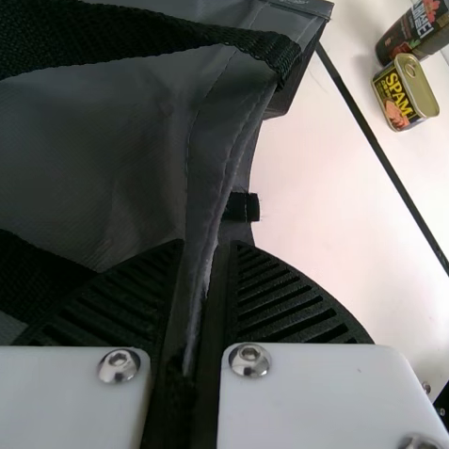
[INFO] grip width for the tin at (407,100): 2.5 inches.
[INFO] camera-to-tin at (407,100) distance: 18.2 inches.
